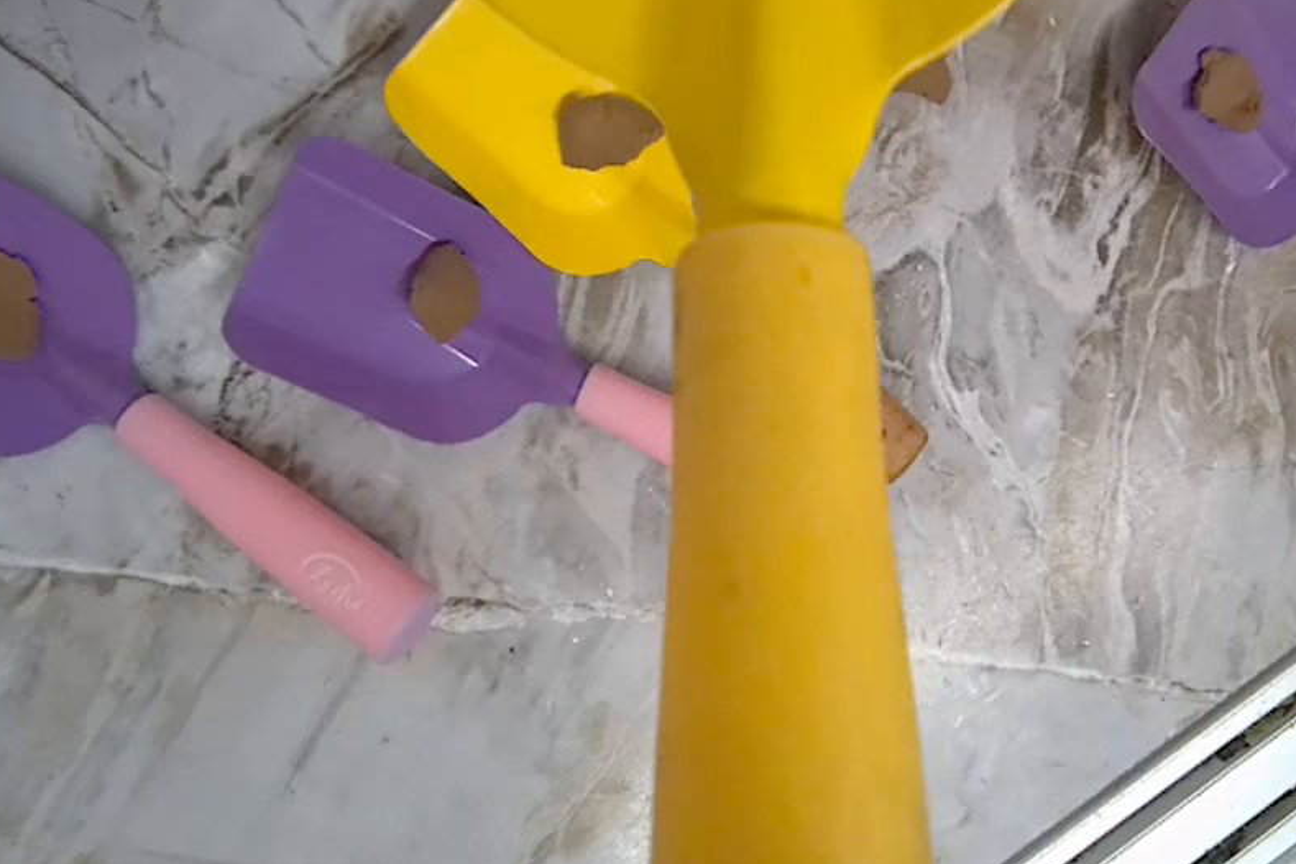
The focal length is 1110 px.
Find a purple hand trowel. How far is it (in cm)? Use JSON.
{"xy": [324, 321], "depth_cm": 32.7}
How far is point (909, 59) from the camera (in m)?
0.104
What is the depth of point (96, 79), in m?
0.322
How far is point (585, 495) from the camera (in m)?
0.358
